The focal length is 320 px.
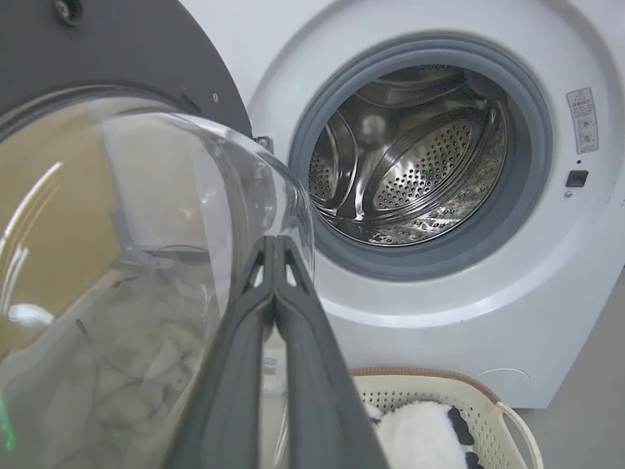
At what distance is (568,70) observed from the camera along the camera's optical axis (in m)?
0.370

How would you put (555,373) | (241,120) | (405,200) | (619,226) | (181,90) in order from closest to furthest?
(181,90) < (241,120) < (619,226) < (555,373) < (405,200)

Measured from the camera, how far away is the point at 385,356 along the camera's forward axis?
0.575 m

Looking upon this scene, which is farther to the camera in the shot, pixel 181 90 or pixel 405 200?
pixel 405 200

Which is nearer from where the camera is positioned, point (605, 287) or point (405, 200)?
point (605, 287)

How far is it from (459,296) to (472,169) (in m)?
0.329

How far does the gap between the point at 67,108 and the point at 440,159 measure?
0.747m

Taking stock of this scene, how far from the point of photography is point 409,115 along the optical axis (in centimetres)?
74.3

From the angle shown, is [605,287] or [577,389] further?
[577,389]

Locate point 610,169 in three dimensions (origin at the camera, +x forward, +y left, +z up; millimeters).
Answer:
(416, -371, 81)

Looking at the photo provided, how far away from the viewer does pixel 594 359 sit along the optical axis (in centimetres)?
76.8

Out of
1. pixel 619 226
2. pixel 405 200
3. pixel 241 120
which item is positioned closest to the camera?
pixel 241 120

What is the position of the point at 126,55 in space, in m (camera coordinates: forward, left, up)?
(0.172, 0.108, 0.105)

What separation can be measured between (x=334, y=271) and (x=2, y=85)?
452mm

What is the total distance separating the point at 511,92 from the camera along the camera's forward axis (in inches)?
15.00

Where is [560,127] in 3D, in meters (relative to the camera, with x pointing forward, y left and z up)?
(0.402, -0.299, 0.129)

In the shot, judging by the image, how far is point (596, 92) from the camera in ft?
1.245

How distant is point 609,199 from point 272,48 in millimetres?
460

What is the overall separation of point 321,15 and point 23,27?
30.4 centimetres

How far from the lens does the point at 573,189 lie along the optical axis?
1.438 ft

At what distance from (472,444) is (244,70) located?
616 millimetres

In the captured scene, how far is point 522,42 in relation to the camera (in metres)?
0.358

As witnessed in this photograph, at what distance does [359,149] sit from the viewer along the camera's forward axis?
0.794m
